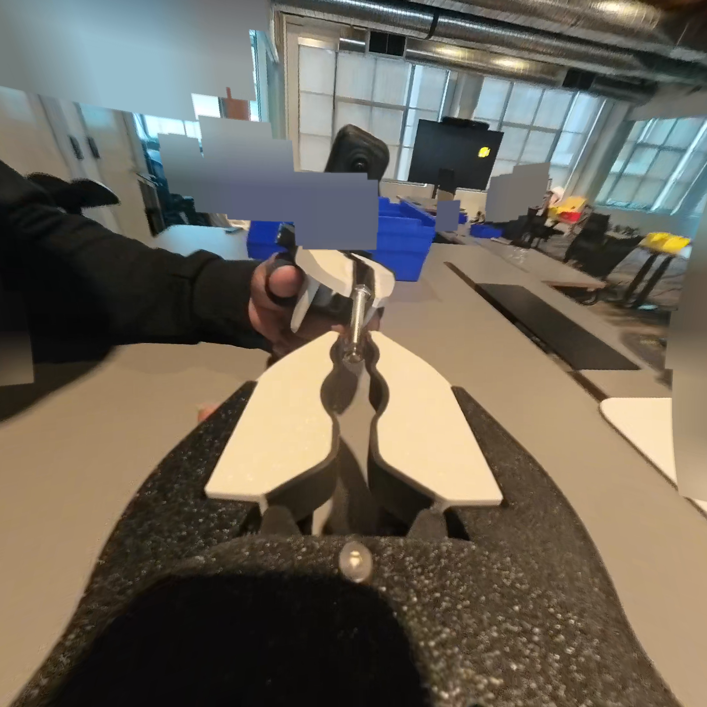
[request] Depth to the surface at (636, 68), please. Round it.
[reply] 438 cm
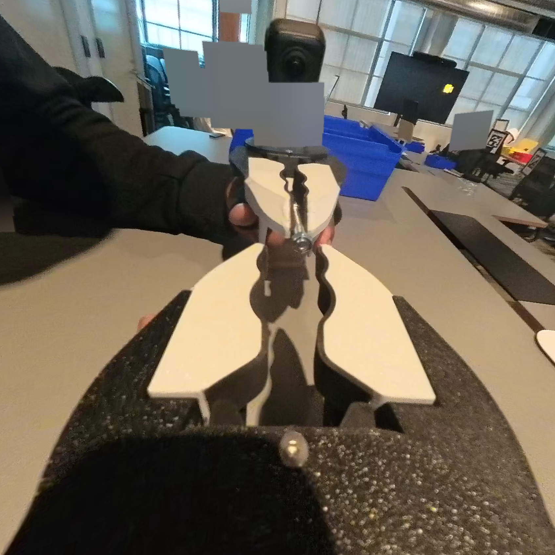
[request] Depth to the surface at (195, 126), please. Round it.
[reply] 108 cm
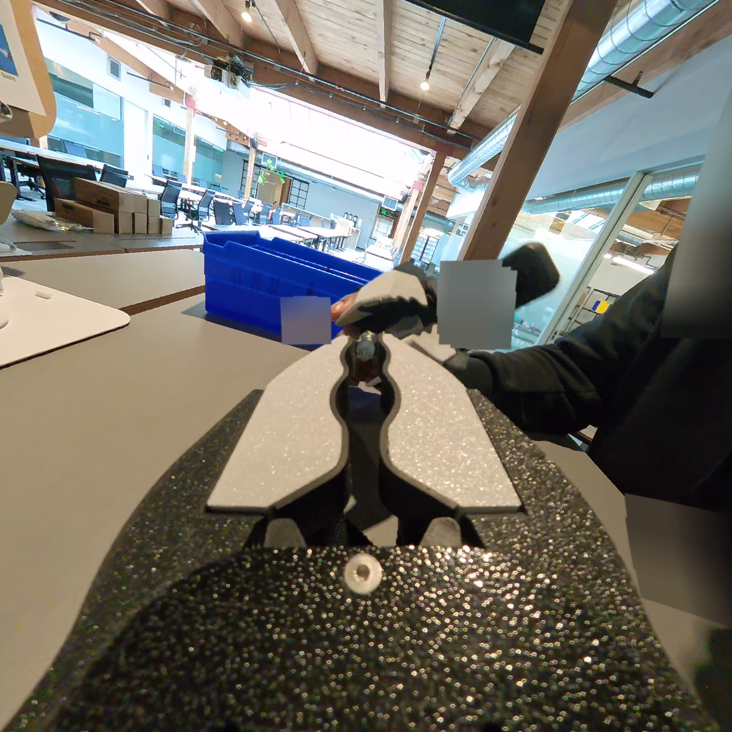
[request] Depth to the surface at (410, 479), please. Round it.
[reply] 7 cm
